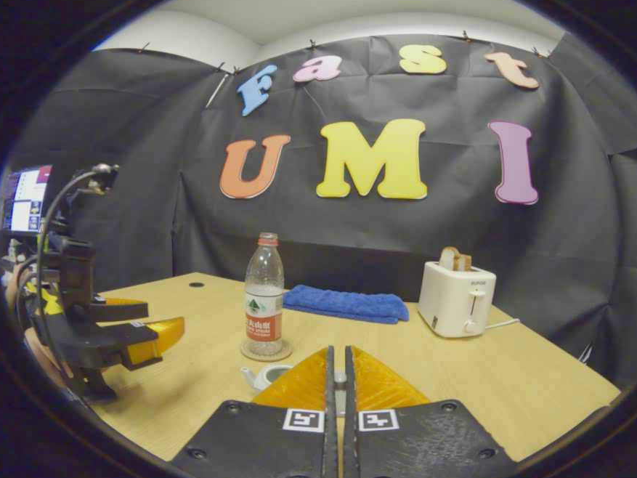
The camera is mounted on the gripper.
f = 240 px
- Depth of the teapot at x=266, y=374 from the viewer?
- Roughly 8 inches
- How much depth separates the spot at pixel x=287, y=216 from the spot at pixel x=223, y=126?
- Roughly 8 inches
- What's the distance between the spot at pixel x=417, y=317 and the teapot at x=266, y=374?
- Roughly 19 inches
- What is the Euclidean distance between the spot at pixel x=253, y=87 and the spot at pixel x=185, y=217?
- Roughly 34 inches
